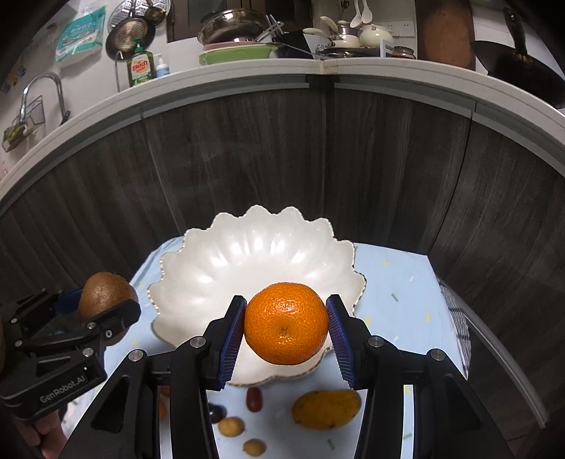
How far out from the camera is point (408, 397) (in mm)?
183

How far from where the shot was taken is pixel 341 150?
516 millimetres

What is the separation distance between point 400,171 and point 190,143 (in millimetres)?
447

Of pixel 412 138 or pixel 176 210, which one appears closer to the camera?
pixel 412 138

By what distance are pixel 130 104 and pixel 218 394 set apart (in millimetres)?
509

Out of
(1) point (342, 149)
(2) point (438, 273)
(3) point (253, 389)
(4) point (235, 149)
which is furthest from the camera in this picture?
(1) point (342, 149)

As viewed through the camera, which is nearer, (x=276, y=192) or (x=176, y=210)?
(x=176, y=210)

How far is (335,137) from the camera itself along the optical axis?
51.1 centimetres

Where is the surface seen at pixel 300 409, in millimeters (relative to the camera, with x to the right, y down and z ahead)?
(14, 170, 174)

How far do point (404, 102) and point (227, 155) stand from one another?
39.8 cm

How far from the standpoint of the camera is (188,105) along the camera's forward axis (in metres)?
0.352

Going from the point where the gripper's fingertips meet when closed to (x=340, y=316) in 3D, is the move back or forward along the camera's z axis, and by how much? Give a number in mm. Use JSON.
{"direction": "back", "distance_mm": 39}

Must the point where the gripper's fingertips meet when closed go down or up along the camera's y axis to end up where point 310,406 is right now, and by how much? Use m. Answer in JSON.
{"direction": "down", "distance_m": 0.129}

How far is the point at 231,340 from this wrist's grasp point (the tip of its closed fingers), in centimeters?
5.5

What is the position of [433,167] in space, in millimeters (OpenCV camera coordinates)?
(258, -133, 300)

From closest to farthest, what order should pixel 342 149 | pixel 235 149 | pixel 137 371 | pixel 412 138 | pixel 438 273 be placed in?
1. pixel 137 371
2. pixel 412 138
3. pixel 438 273
4. pixel 235 149
5. pixel 342 149

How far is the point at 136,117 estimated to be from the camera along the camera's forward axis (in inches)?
12.21

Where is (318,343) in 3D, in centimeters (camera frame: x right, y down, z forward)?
(1.5, 4.8, 9.5)

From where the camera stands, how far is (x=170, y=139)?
378 millimetres

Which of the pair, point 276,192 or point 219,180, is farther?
point 276,192

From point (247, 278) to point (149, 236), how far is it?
0.330m

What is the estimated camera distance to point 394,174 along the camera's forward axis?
1.287ft

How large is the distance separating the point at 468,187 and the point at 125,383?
42.4cm

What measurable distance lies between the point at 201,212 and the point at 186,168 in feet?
0.411

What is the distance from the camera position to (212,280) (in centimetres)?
33.7

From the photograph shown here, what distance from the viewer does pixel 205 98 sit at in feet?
1.181

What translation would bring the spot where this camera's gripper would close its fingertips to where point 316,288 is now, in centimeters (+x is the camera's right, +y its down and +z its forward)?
(4.4, 3.1, 18.7)
